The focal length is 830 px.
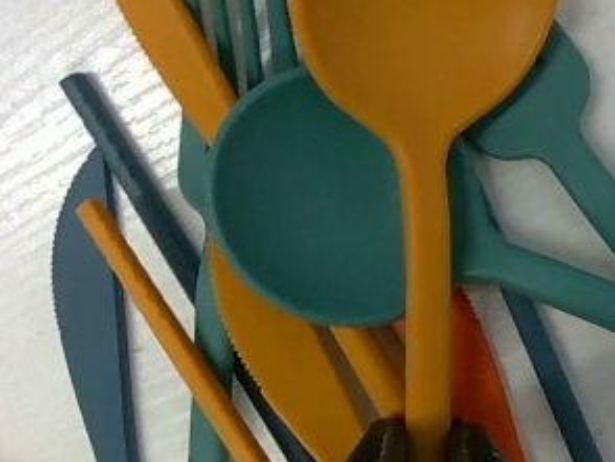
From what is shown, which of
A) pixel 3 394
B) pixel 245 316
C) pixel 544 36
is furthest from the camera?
pixel 3 394

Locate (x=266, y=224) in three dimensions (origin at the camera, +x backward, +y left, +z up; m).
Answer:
(-0.136, 0.006, 0.001)

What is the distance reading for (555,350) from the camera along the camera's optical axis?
0.462 ft

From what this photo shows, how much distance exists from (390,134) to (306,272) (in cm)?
2.6

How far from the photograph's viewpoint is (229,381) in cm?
15.4

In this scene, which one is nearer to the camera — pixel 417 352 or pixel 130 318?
pixel 417 352

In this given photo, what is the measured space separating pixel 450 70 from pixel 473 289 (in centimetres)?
3.8

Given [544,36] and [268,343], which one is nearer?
[544,36]

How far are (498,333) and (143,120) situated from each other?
0.075 m

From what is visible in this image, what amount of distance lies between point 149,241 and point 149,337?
0.019m

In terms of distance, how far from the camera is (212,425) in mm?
159

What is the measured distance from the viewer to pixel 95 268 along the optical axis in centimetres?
16.4

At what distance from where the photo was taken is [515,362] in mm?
143

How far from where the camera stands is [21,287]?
170 millimetres

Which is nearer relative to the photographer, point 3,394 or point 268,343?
point 268,343

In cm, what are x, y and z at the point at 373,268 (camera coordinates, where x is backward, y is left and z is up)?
(-13.4, -1.1, -0.6)

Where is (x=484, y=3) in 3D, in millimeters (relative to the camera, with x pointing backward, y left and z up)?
(-126, -27, 34)

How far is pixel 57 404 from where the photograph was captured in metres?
0.172

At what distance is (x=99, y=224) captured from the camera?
0.149 m

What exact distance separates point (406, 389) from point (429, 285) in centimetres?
1.8

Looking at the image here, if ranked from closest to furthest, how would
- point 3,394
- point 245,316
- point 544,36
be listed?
point 544,36 → point 245,316 → point 3,394

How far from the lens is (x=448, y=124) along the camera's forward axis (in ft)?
0.419
